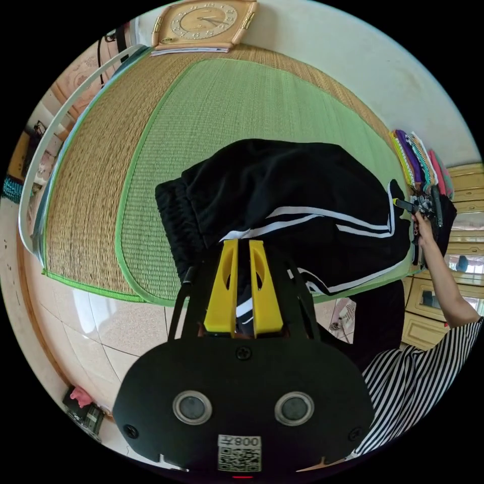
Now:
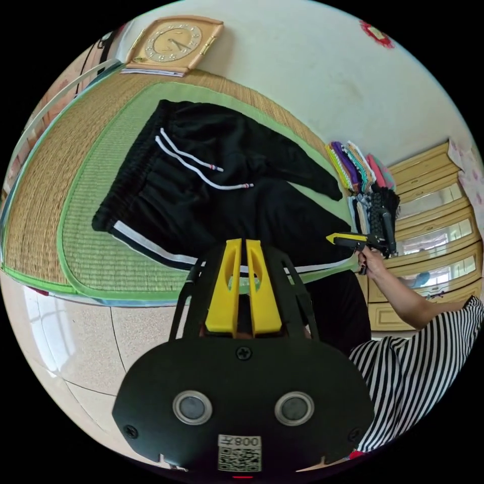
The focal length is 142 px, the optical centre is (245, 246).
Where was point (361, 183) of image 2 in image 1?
[424, 183]
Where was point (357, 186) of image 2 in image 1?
[419, 185]
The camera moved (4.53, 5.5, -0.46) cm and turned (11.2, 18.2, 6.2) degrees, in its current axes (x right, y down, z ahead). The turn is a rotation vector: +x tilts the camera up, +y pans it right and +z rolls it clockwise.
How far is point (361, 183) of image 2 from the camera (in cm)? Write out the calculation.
Same point in image 1: (424, 183)
Lens distortion: too large to triangulate
Depth: about 65.9 cm
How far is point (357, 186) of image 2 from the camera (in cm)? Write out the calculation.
Same point in image 1: (419, 185)
Lens distortion: too large to triangulate
Depth: about 69.1 cm
